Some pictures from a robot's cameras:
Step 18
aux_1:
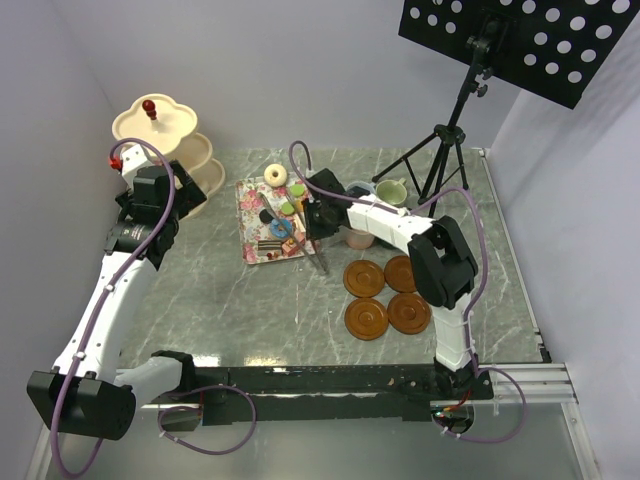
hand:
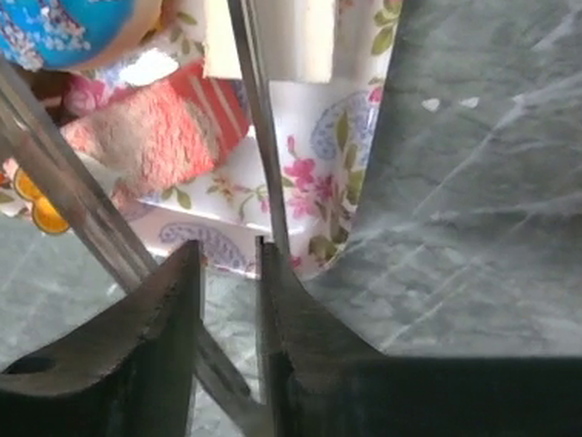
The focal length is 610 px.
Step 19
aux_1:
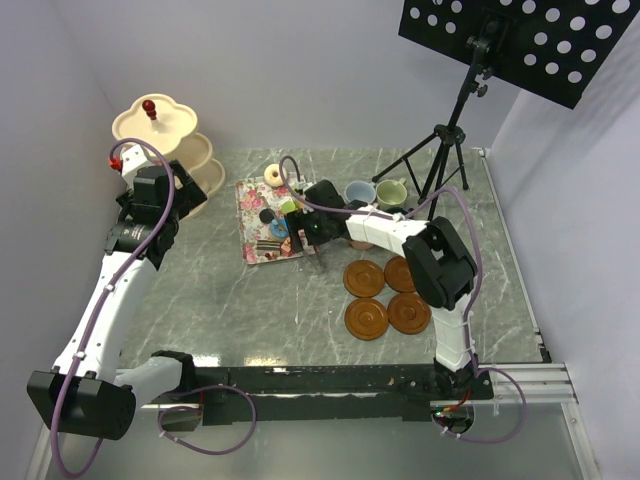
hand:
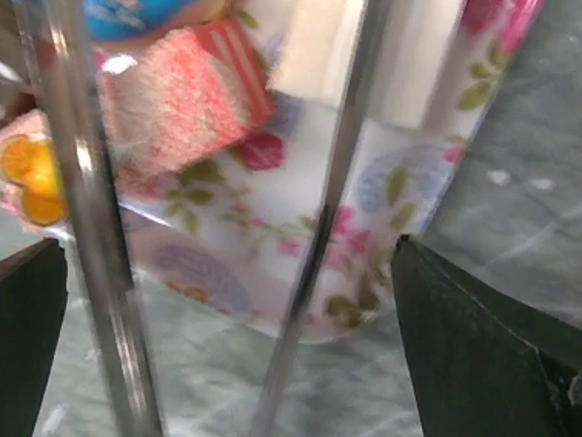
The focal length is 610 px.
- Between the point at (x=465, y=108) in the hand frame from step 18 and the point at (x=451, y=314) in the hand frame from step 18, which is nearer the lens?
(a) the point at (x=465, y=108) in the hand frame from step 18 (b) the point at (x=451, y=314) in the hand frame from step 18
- a
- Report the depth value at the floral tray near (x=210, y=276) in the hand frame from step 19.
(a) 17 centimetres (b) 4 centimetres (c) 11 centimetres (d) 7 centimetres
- a
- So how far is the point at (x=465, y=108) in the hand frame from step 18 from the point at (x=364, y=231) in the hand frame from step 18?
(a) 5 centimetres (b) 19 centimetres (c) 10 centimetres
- a
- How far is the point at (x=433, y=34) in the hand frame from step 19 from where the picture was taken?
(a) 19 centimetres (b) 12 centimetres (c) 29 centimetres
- b
